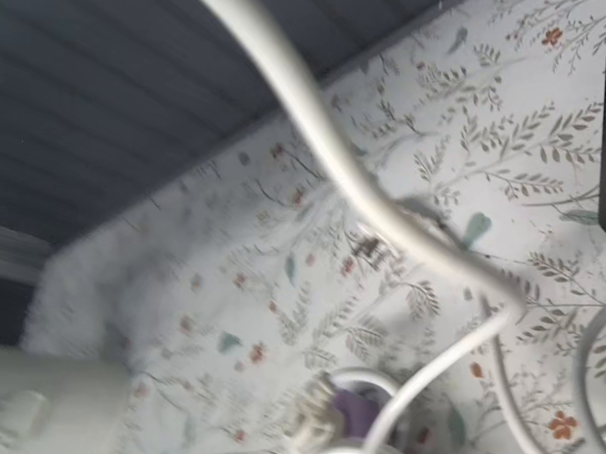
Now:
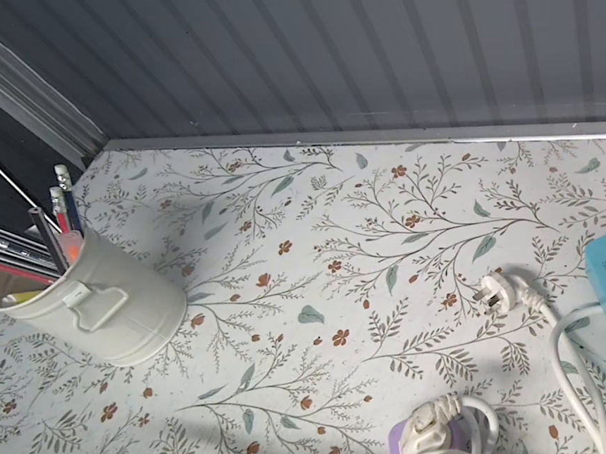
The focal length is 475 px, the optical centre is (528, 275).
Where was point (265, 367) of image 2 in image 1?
[200, 412]
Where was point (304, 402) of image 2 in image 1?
[238, 435]
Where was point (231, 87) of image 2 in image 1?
[105, 143]
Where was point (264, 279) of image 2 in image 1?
[184, 323]
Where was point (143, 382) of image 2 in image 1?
out of view
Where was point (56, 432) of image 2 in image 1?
out of view
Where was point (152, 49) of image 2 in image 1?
[14, 140]
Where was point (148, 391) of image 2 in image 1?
out of view
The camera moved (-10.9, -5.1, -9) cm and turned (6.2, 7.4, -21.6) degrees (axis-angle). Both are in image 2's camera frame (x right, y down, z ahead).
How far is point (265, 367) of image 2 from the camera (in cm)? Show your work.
Match in image 1: (200, 412)
Lens distortion: small, but non-square pixels can throw off triangulation
Depth: about 44.3 cm
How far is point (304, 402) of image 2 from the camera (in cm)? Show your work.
Match in image 1: (238, 435)
Lens distortion: small, but non-square pixels can throw off triangulation
Depth: about 41.6 cm
